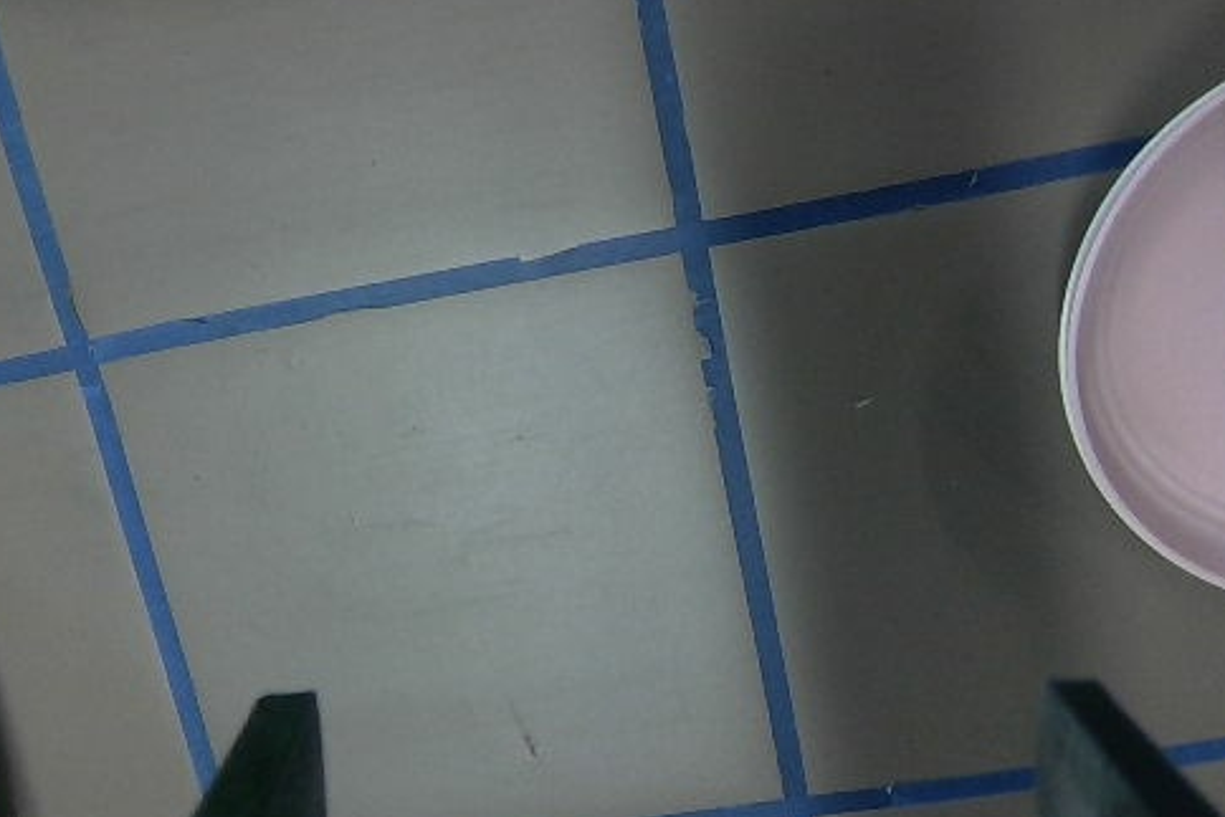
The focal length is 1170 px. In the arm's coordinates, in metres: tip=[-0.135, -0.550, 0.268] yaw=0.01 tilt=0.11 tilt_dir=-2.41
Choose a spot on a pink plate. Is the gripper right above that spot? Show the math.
Pink plate: at (1190, 451)
Where the gripper would land: (682, 305)
Error right in the picture ≈ 0.182 m
Error up in the picture ≈ -0.054 m
Picture right, in the arm's axes = (cos(yaw), sin(yaw)) = (cos(0.01), sin(0.01)) = (1.000, 0.010)
Picture up, in the arm's axes = (-sin(yaw), cos(yaw)) = (-0.010, 1.000)
Move = error right · picture right + error up · picture up = 0.182 · (1.000, 0.010) + (-0.054) · (-0.010, 1.000) = (0.183, -0.052) m
Goal = tip + move = (-0.135, -0.550) + (0.183, -0.052) = (0.048, -0.602) m
Length of the move = √(0.183² + (-0.052)²) = 0.190 m
Lined up (within 0.02 m)? 0.190 ≥ 0.02, so no
